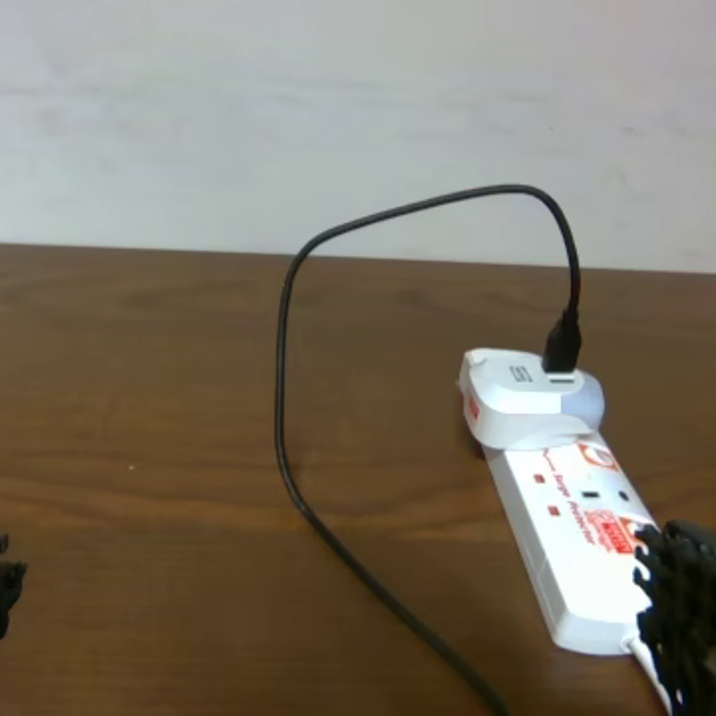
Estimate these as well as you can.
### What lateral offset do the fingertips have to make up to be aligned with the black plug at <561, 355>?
Right: 134 mm.

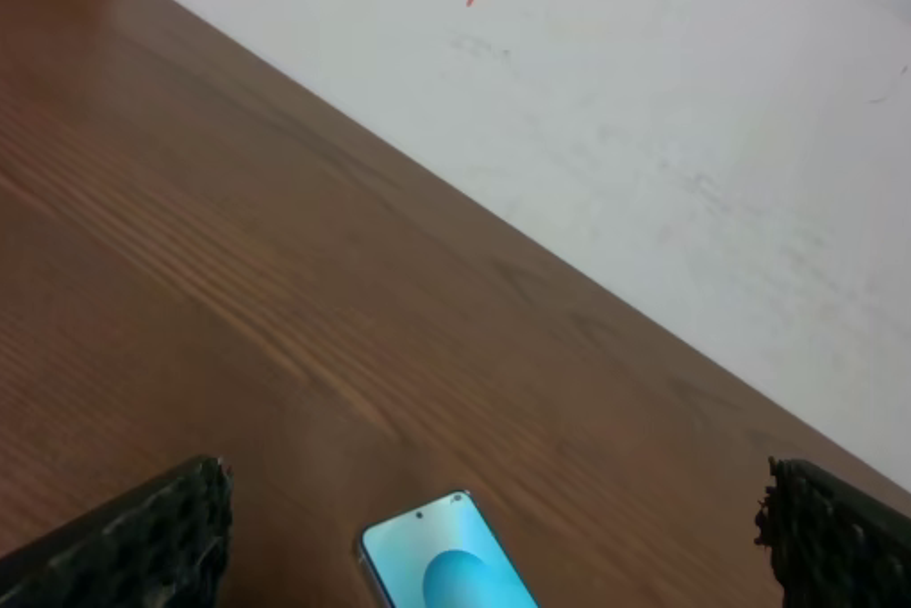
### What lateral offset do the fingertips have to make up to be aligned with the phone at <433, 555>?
Left: 28 mm.

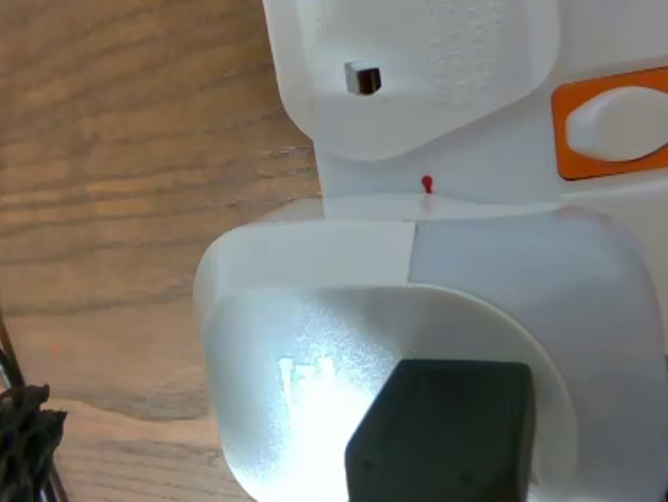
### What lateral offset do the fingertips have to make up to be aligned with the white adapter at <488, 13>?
Right: 28 mm.

